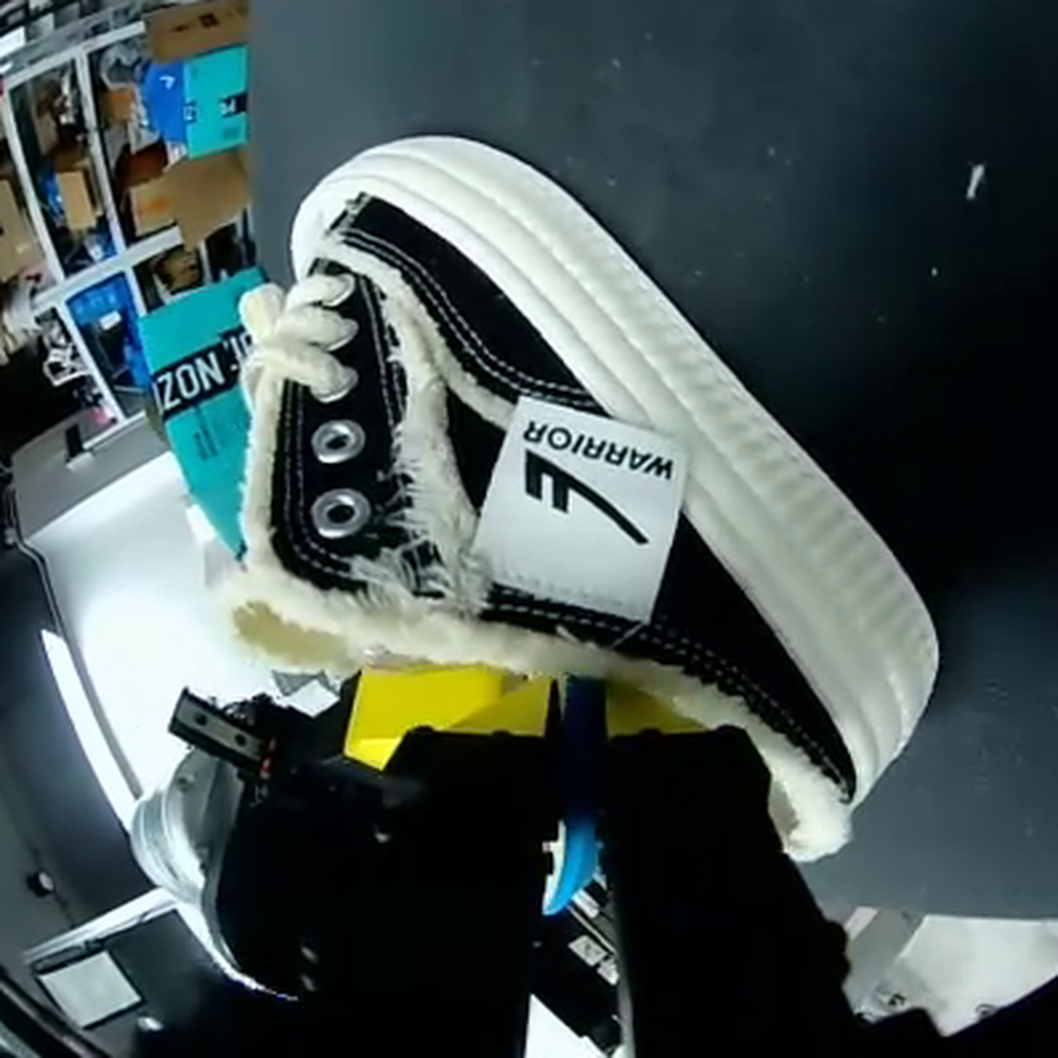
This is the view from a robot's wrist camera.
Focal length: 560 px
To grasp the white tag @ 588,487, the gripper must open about 3.6 centimetres.
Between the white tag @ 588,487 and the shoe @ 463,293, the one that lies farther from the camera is the shoe.
